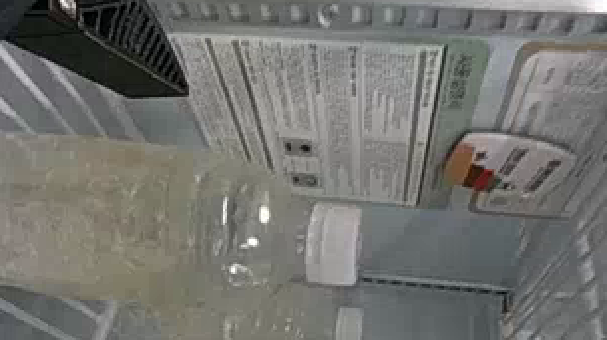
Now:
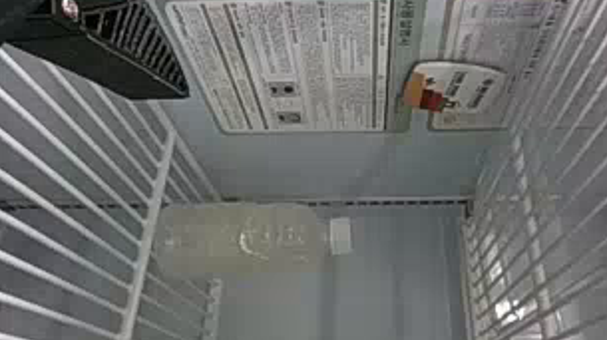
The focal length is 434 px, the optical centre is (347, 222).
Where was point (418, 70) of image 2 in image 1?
[468, 141]
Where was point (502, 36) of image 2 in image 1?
[580, 109]
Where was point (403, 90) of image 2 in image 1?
[445, 162]
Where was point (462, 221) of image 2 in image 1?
[498, 315]
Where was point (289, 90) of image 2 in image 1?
[306, 149]
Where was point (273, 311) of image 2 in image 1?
out of view
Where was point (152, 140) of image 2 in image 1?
hidden
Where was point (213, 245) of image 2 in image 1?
[190, 328]
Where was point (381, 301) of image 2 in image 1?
out of view
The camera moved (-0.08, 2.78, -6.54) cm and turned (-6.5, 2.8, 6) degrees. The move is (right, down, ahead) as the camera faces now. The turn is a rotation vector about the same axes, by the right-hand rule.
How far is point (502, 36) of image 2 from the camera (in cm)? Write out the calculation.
Match in image 1: (580, 109)
Lens distortion: small
Without the rotation = (580, 109) rotated by (6.5, -2.8, -6) degrees = (546, 35)
Parallax in x = 546 − 502 = 44 px
Pixels from centre = 546 − 347 = 199 px
Depth = (focal length × move right − pixels from centre × move ahead) ÷ parallax = (434 × (-0.08) − 199 × (-6.54)) ÷ 44 = (-34.72 − (-1301.46)) ÷ 44 = 1266.74 ÷ 44 = 28.8 cm
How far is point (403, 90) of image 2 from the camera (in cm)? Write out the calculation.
Match in image 1: (445, 162)
Lens distortion: small
Without the rotation = (445, 162) rotated by (6.5, -2.8, -6) degrees = (416, 103)
Parallax in x = 416 − 403 = 13 px
Pixels from centre = 416 − 347 = 69 px
Depth = (focal length × move right − pixels from centre × move ahead) ÷ parallax = (434 × (-0.08) − 69 × (-6.54)) ÷ 13 = (-34.72 − (-451.26)) ÷ 13 = 416.54 ÷ 13 = 32.0 cm
